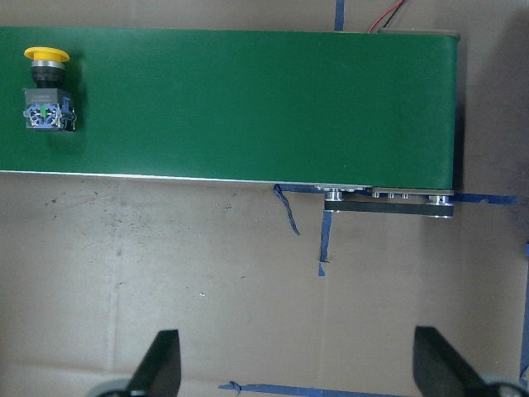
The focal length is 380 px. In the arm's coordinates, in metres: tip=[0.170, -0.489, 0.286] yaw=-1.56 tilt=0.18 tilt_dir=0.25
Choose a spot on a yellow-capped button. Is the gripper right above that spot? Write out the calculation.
Yellow-capped button: at (34, 53)
Spot straight below the gripper: (288, 262)
Offset right in the image ≈ -0.242 m
Offset up in the image ≈ 0.217 m
Image right, in the arm's axes = (cos(yaw), sin(yaw)) = (cos(-1.56), sin(-1.56)) = (0.011, -1.000)
Image up, in the arm's axes = (-sin(yaw), cos(yaw)) = (1.000, 0.011)
Move = offset right * image right + offset up * image up = -0.242 * (0.011, -1.000) + 0.217 * (1.000, 0.011) = (0.214, 0.244) m
New position = tip + move = (0.170, -0.489) + (0.214, 0.244) = (0.384, -0.245) m
Distance to move = sqrt(0.214^2 + 0.244^2) = 0.325 m
Lined up (within 0.02 m)? 0.325 >= 0.02, so no
